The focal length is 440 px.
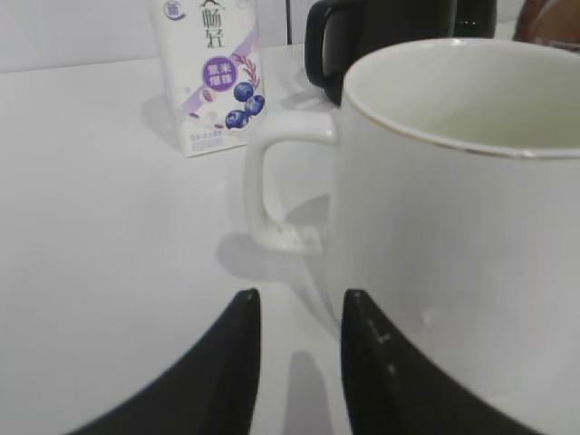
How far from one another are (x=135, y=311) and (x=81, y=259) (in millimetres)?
44

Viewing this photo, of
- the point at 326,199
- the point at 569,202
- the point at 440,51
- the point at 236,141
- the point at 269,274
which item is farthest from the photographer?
the point at 236,141

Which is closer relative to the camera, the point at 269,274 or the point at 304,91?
the point at 269,274

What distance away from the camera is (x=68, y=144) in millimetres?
283

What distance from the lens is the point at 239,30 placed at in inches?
9.21

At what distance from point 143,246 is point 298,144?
11.4 cm

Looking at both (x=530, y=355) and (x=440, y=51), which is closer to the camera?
(x=530, y=355)

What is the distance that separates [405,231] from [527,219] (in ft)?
0.09

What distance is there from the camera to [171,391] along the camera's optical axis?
0.07 m

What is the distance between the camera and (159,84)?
14.08 inches

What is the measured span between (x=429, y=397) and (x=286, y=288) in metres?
0.11

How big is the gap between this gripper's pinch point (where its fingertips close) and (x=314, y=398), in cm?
3.4

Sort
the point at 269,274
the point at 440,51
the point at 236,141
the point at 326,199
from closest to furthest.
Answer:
the point at 440,51 → the point at 269,274 → the point at 326,199 → the point at 236,141

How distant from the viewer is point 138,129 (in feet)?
0.97

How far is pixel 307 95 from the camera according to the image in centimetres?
33.3

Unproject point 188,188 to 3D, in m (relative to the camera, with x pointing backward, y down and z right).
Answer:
(-0.239, -0.008, -0.054)

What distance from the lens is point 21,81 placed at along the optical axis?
37.5cm

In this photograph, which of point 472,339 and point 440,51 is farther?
point 440,51

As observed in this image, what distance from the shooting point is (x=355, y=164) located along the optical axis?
11.8cm

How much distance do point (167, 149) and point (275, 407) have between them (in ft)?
0.59

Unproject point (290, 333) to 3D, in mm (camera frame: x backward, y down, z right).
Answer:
(-161, 47, 0)

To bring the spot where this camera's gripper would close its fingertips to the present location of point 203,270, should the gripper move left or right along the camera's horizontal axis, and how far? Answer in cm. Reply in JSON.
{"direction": "left", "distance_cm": 3.9}

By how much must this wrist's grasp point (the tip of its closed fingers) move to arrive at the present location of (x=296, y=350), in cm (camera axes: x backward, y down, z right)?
(-3.5, 1.6, 0.0)

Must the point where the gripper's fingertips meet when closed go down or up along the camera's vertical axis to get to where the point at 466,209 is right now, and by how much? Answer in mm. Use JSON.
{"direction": "up", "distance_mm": 34}

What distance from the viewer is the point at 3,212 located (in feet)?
0.74

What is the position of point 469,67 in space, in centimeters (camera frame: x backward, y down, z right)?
(-14.6, -4.4, 5.8)

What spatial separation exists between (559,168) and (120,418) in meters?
0.09
